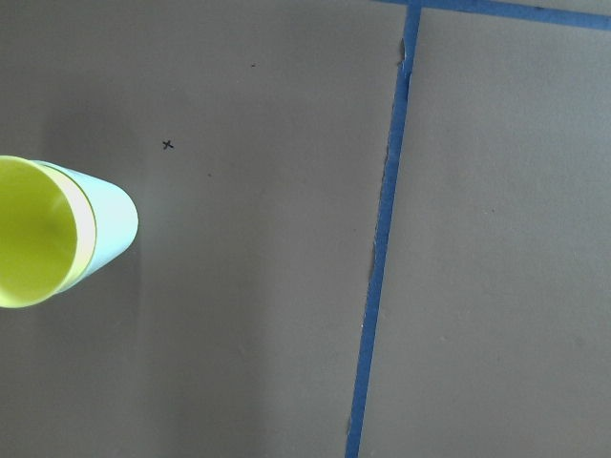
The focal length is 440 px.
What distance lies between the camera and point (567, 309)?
1.080 ft

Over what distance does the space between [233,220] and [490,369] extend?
0.22m

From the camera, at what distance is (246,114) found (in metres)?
0.32

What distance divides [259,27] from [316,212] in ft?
0.45

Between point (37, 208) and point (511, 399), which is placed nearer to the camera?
point (37, 208)

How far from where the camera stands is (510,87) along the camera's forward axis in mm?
317

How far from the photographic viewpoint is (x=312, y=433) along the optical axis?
1.107 feet

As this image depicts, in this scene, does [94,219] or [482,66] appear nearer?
[94,219]

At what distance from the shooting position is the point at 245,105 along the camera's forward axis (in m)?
0.32

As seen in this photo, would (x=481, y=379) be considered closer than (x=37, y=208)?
No

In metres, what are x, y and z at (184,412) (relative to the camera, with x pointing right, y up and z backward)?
(-0.093, -0.141, -0.337)

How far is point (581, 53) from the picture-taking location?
0.32 meters

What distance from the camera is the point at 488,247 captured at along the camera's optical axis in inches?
12.84

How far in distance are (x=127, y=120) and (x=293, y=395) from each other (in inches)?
9.39

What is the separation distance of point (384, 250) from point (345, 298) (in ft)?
0.15

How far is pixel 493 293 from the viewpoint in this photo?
0.33 meters

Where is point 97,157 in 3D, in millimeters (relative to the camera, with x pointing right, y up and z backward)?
(-153, 51, -323)

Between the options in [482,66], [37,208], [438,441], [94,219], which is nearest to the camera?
[94,219]

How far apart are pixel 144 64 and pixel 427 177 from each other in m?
0.22

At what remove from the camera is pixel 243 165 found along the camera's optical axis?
32.3 cm

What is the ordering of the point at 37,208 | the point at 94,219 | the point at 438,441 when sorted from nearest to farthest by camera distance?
the point at 94,219
the point at 37,208
the point at 438,441

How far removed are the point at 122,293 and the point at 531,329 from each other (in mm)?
307

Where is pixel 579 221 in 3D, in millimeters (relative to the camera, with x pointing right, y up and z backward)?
(201, 4, -324)
